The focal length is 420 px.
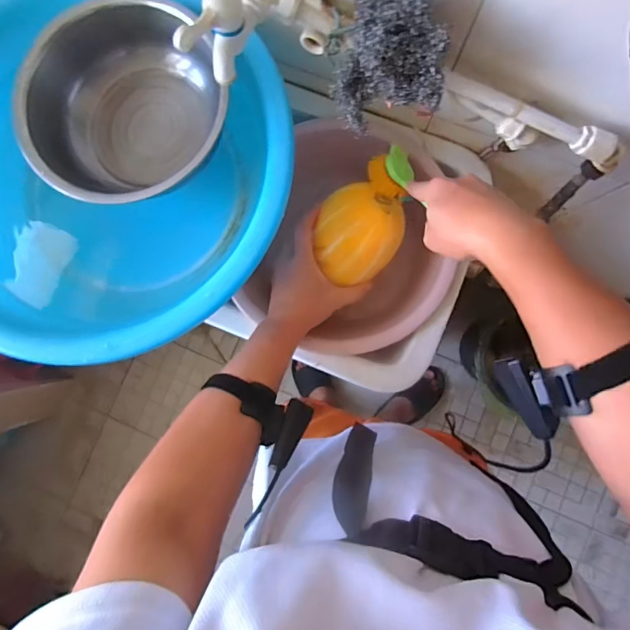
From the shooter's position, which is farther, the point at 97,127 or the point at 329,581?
the point at 97,127

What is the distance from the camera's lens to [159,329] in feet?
1.366

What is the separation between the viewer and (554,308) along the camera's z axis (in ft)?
1.034

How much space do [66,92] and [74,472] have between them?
130.6 centimetres

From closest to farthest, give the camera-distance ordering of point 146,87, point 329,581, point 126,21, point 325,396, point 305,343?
1. point 329,581
2. point 126,21
3. point 146,87
4. point 305,343
5. point 325,396

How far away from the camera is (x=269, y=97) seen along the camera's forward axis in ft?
1.352

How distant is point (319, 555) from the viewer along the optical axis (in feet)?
0.868

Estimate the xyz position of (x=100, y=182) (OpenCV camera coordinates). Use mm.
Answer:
(-232, -147, 442)

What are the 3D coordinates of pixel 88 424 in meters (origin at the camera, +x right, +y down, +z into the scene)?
(-0.726, 0.337, 1.385)

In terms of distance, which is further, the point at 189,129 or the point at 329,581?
the point at 189,129

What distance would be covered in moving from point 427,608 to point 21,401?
1.396 meters

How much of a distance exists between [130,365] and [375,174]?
115.0 cm

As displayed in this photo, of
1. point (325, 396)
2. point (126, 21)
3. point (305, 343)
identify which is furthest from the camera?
point (325, 396)

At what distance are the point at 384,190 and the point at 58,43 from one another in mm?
382

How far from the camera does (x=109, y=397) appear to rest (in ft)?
4.562

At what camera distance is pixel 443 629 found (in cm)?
23.2

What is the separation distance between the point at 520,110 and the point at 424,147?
160 millimetres

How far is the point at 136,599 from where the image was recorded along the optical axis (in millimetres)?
270

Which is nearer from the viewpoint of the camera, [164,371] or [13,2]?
[13,2]

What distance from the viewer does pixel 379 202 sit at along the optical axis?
48.8 centimetres

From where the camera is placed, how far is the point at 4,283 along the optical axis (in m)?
0.477

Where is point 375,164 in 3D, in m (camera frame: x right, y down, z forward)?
(0.075, -0.191, 0.504)

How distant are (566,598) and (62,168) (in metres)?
0.574
